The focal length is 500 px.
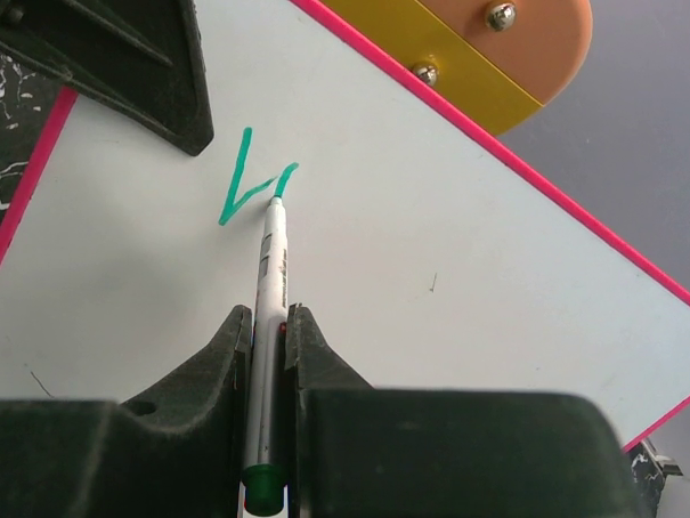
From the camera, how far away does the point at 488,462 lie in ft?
0.11

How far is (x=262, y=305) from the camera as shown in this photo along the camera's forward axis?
5.45 inches

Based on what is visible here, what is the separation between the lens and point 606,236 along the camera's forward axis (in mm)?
265

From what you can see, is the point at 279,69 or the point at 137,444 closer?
the point at 137,444

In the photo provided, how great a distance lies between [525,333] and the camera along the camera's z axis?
288 millimetres

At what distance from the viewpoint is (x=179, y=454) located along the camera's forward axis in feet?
0.15

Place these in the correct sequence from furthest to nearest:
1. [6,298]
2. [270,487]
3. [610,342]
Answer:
[610,342] > [6,298] > [270,487]

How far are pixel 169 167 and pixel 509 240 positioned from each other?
6.43 inches

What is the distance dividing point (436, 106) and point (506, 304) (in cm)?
12.0

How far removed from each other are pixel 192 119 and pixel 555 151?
55.6 centimetres

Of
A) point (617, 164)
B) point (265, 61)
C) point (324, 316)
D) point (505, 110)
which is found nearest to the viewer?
point (265, 61)

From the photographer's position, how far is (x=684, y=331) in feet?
1.05

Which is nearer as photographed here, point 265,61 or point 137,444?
point 137,444

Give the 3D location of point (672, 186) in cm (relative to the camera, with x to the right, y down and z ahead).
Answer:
(36.1, -8.0, 58.2)

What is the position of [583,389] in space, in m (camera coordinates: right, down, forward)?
(0.150, 0.083, 0.327)

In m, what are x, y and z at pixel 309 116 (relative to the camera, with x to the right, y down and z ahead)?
(-0.014, -0.056, 0.193)

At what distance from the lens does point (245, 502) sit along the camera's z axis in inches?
3.05

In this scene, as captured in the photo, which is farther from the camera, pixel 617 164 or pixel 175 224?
pixel 617 164

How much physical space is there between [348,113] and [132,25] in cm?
8.4

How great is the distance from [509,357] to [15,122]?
36.6cm

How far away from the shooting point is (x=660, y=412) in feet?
1.18

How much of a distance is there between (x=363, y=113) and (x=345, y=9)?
0.730 ft

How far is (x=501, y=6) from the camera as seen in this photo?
36.1 centimetres
